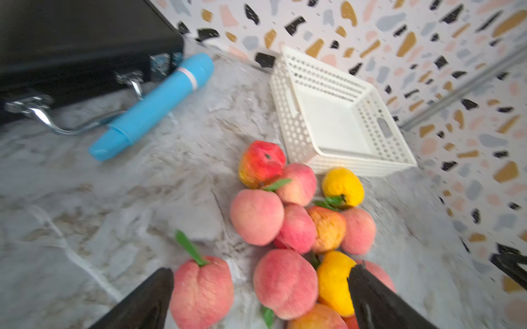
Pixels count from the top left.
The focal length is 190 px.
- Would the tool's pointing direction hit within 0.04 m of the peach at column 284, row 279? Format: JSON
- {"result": false}
